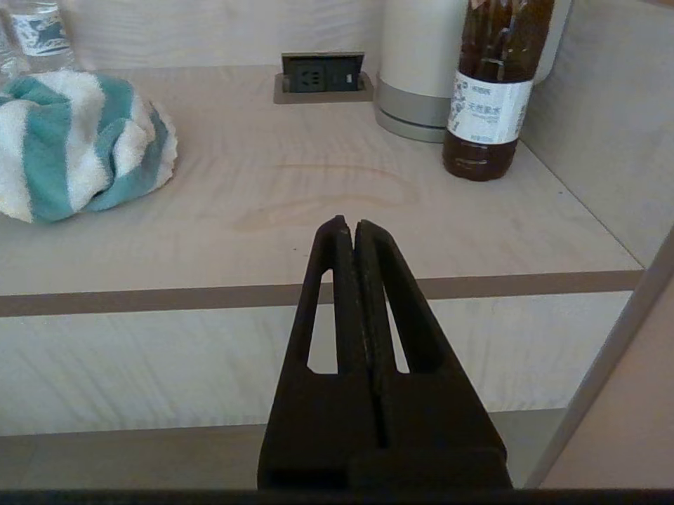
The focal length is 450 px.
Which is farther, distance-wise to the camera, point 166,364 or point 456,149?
point 456,149

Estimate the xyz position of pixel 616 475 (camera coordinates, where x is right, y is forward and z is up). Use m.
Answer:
(0.236, 0.385, -0.189)

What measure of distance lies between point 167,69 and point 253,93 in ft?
0.601

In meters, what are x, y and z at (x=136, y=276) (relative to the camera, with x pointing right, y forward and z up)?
(-0.139, 0.307, -0.017)

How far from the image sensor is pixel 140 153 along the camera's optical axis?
1.204ft

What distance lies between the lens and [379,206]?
37.8 cm

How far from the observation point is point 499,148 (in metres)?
0.384

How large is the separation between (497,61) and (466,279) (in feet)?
0.556

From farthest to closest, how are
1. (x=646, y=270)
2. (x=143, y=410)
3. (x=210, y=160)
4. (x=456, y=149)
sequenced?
(x=210, y=160)
(x=456, y=149)
(x=143, y=410)
(x=646, y=270)

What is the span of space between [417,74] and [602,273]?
0.815 feet

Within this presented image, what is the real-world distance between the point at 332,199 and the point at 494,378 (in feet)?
0.660

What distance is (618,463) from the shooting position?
0.382 meters

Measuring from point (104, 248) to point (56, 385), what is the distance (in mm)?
113

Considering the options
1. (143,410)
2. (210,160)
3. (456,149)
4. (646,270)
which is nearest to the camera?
(646,270)

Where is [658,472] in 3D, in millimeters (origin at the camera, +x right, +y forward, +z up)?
(239, 340, -164)

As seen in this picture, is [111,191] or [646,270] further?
[111,191]

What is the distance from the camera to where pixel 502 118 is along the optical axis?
0.367 meters

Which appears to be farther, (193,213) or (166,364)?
(193,213)

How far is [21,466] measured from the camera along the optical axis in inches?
35.12

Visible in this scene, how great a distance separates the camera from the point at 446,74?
42.9 cm

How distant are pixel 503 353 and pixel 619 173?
0.160 meters

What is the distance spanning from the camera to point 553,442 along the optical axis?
457 mm

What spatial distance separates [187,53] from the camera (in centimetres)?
67.0
